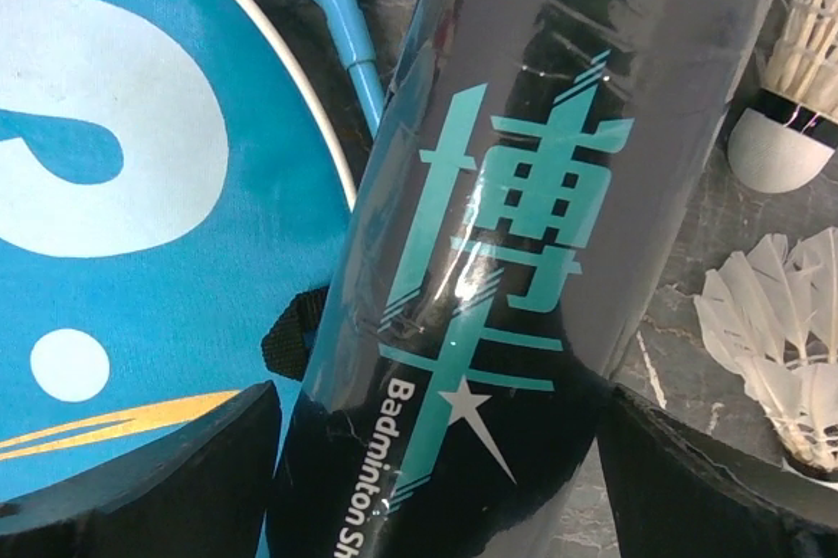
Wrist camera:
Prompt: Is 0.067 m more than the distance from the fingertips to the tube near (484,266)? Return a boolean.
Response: true

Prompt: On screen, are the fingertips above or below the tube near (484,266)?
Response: below

